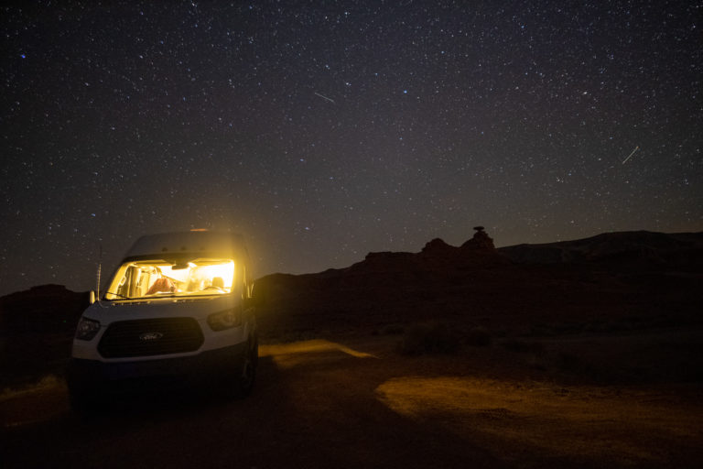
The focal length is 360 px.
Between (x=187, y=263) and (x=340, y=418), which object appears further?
(x=187, y=263)

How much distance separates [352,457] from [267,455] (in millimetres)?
838

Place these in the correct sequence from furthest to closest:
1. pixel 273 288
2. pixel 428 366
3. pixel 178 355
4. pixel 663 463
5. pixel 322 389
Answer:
pixel 273 288 > pixel 428 366 > pixel 322 389 > pixel 178 355 > pixel 663 463

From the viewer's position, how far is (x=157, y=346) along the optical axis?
193 inches

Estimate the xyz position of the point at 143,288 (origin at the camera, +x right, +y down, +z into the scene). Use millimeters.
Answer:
(-4204, 1081, 7207)

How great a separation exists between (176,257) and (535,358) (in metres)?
9.03

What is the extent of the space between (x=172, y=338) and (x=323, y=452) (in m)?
2.80

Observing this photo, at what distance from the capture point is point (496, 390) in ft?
20.1

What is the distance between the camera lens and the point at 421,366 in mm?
8672

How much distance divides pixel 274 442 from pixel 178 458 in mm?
908

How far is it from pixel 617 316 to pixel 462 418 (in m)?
29.2

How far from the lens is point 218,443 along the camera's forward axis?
379cm

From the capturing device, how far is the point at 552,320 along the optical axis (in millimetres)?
28188

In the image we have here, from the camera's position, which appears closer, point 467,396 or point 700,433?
point 700,433

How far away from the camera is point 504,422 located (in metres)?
4.10

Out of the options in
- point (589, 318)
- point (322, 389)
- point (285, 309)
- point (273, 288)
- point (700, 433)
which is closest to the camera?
point (700, 433)

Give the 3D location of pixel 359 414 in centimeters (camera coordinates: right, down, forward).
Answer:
(10, 226, 449)

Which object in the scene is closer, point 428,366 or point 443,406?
point 443,406

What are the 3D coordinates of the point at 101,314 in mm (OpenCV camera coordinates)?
(-3594, 1150, 5125)

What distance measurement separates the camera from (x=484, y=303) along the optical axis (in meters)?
38.5

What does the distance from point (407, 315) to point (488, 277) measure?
21.0m

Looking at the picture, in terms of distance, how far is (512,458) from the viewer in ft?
9.86

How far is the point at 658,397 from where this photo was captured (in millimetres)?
5535
